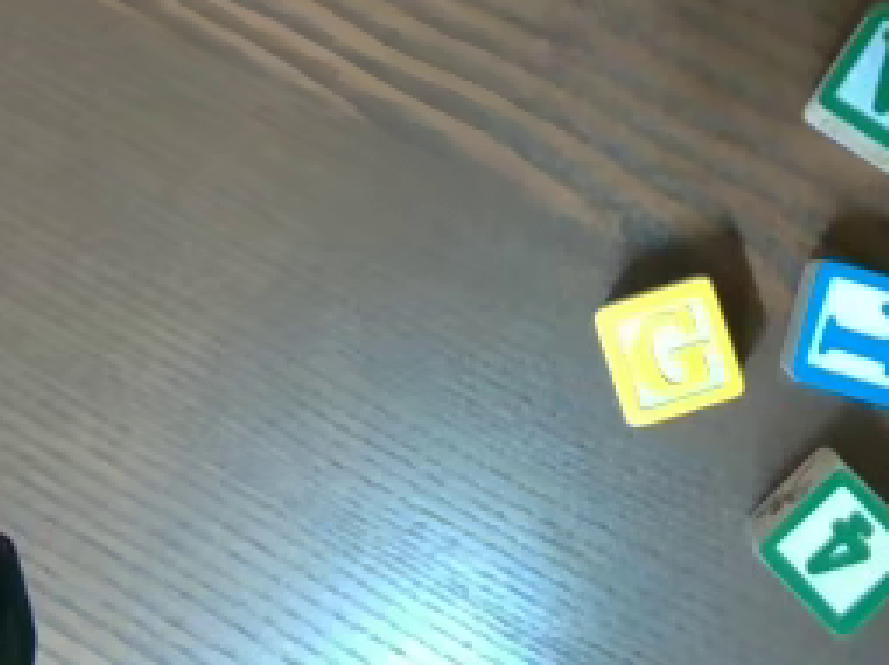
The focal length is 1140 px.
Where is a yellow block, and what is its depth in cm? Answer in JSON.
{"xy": [663, 327], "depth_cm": 27.6}
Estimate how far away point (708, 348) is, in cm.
27.5
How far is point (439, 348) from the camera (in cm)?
31.1
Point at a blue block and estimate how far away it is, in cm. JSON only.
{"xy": [862, 327], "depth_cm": 27.2}
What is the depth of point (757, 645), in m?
0.299
